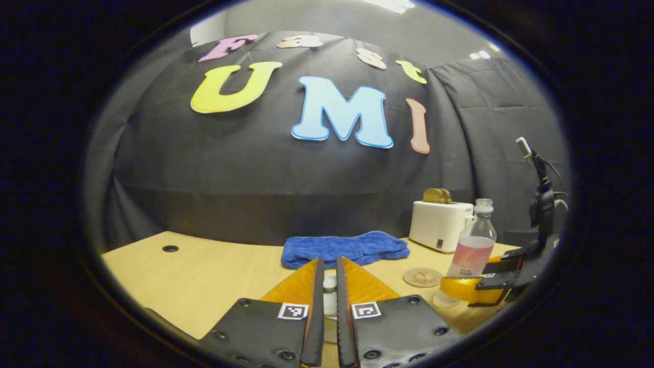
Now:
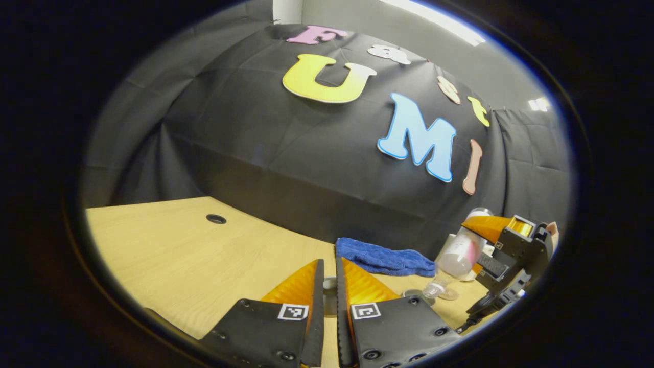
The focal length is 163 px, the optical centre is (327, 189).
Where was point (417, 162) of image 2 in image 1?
[343, 137]
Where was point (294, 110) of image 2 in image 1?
[205, 127]
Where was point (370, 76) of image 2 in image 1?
[275, 69]
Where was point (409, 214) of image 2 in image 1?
[355, 194]
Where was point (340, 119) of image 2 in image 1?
[250, 121]
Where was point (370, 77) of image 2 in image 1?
[275, 70]
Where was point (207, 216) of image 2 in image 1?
[163, 248]
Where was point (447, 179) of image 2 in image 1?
[388, 144]
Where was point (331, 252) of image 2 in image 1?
[278, 256]
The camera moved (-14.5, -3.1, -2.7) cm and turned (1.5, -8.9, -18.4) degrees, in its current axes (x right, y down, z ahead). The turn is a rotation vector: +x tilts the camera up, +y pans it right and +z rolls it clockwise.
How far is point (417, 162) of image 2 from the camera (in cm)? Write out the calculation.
Match in image 1: (343, 137)
Lens distortion: too large to triangulate
Estimated depth ≈ 55.0 cm
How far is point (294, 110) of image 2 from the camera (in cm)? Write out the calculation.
Match in image 1: (205, 127)
Lens distortion: too large to triangulate
Estimated depth ≈ 49.8 cm
